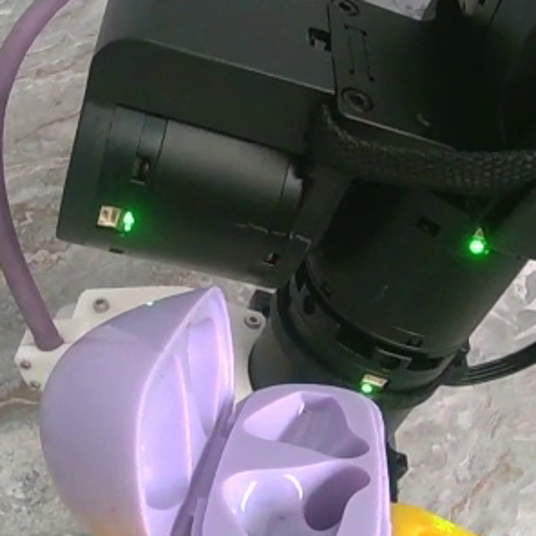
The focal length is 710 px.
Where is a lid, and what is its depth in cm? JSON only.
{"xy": [140, 395], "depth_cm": 6.7}
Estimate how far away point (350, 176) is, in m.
0.168
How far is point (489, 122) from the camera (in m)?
0.144
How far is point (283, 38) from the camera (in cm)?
15.8
